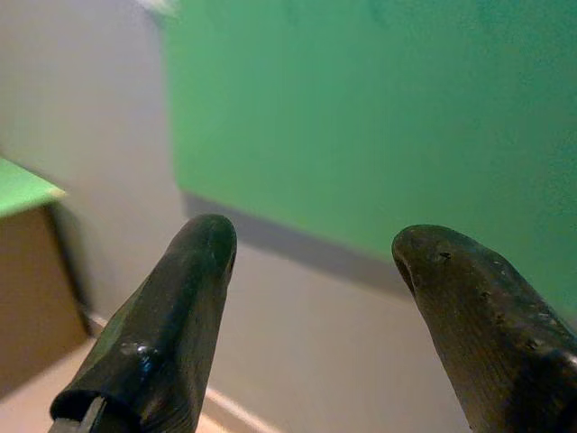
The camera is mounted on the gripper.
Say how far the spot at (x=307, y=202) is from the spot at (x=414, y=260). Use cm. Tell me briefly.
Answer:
33.6 cm or so.
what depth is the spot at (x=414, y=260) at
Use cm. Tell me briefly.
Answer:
8.9 cm.
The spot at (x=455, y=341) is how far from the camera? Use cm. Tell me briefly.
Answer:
7.4 cm, roughly.
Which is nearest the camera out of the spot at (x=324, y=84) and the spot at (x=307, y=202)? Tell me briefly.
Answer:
It looks like the spot at (x=324, y=84) is nearer.
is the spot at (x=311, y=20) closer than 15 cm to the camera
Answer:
no
